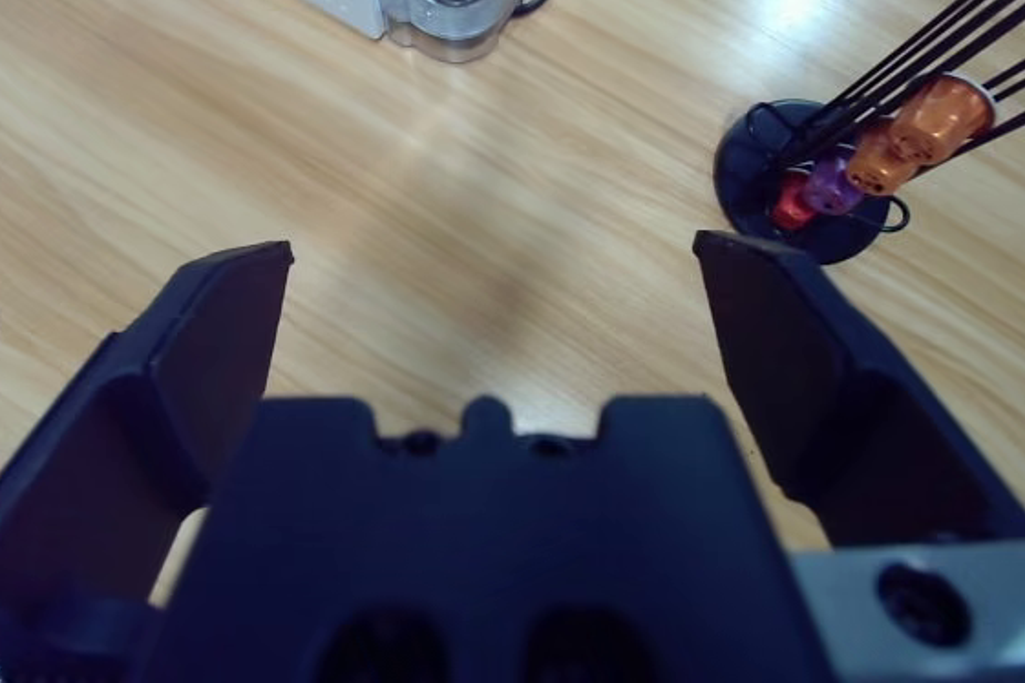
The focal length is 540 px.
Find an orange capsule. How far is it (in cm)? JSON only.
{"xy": [951, 108], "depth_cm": 21.1}
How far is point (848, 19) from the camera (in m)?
0.38
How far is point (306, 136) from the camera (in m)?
0.35
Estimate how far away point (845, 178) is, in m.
0.27
